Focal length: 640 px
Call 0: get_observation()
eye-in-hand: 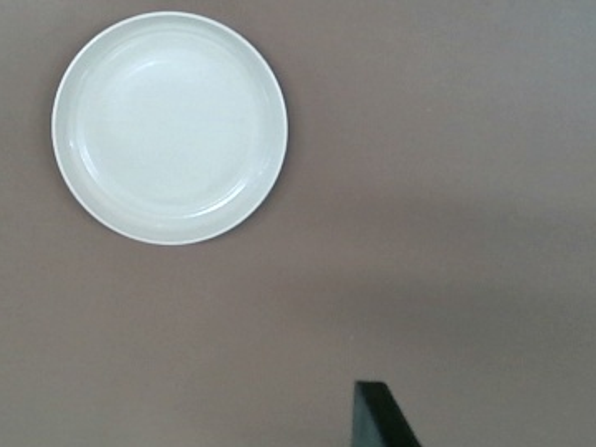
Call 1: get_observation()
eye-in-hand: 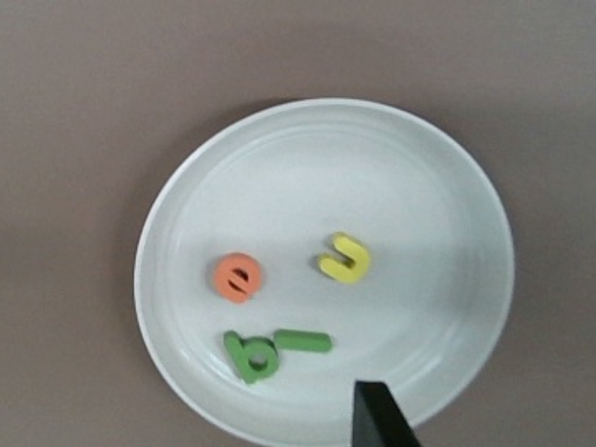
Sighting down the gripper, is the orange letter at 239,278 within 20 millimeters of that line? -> no
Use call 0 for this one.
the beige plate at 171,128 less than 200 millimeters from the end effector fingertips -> no
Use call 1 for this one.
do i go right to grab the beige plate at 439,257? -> yes
